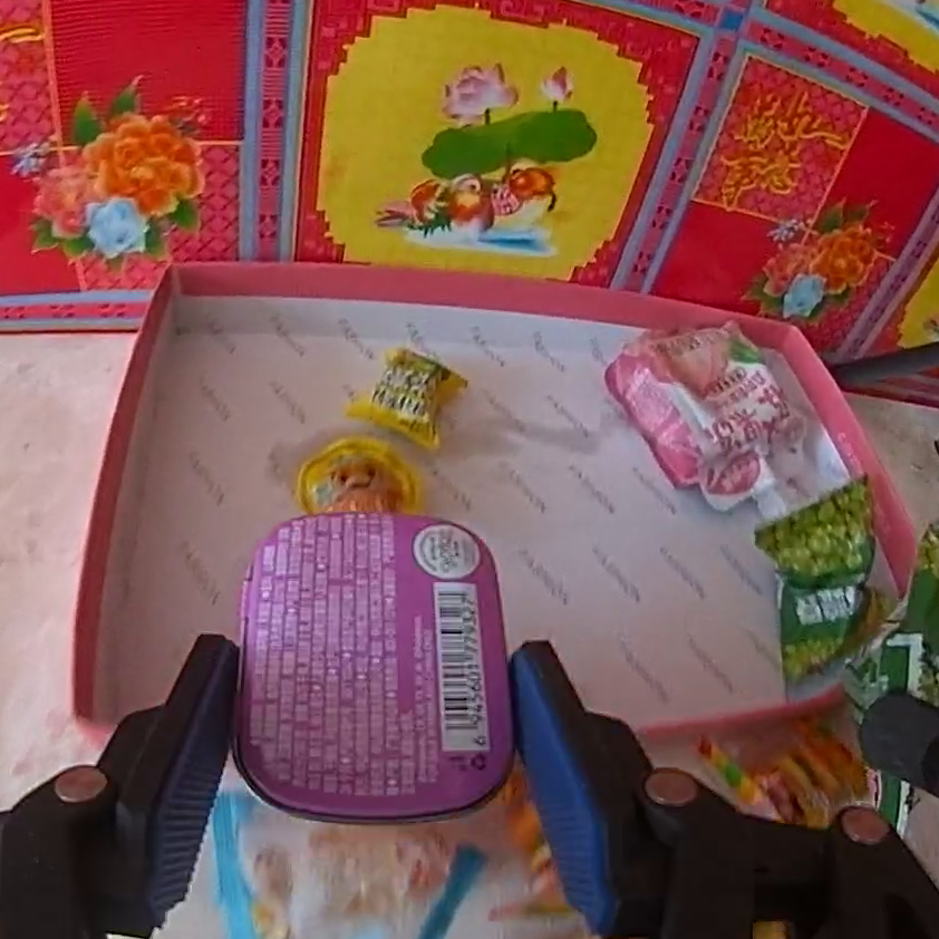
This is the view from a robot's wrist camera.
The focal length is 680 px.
After rotating the image a quarter turn to the left, would the pink-and-white pouch seen at (718, 410) sit above or below the blue-edged wrapper seen at (329, 897)? Answer: Above.
To keep a tool well away from the pink-and-white pouch seen at (718, 410), on which side of the blue-edged wrapper seen at (329, 897) should it wait, left or right in the image? Answer: Left.
As a diptych made by cutting this image in two, which panel shows the part of the pink box seen at (129, 520), left or right? Answer: Left.
If the hand sits mid-frame, which side of it, right or left, has less room to spare because of the pink box seen at (129, 520)? Answer: Left.
With focus locked on the blue-edged wrapper seen at (329, 897), does the pink-and-white pouch seen at (718, 410) sit in front of the focus or behind the focus? Answer: Behind the focus.
